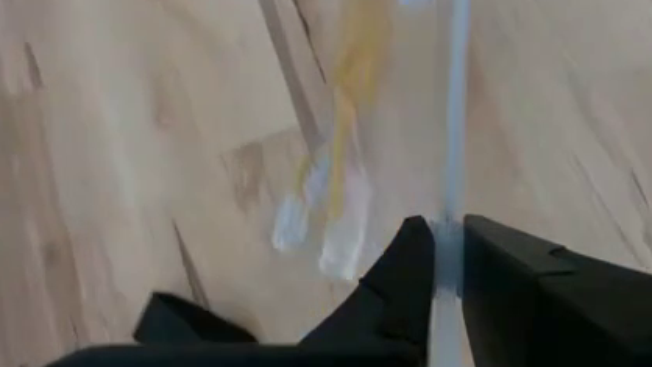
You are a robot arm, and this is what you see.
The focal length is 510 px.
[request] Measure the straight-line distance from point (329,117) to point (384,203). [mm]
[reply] 48
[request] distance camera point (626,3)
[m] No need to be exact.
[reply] 0.22
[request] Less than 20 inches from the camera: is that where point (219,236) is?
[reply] yes
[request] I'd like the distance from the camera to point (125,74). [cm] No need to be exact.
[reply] 26
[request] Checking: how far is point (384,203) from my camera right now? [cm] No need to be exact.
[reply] 23
